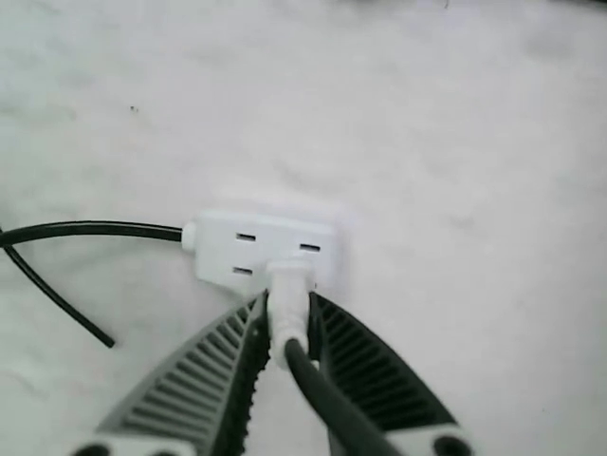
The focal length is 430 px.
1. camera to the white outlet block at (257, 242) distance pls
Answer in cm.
Approximately 16.3 cm.
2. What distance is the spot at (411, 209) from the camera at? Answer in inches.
Approximately 6.3 in.
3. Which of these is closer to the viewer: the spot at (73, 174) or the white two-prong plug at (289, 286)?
The white two-prong plug at (289, 286).
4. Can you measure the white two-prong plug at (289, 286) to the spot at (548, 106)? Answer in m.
Approximately 0.108 m.
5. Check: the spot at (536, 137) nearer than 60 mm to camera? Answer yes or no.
No.
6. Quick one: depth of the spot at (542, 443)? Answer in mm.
Approximately 168 mm.
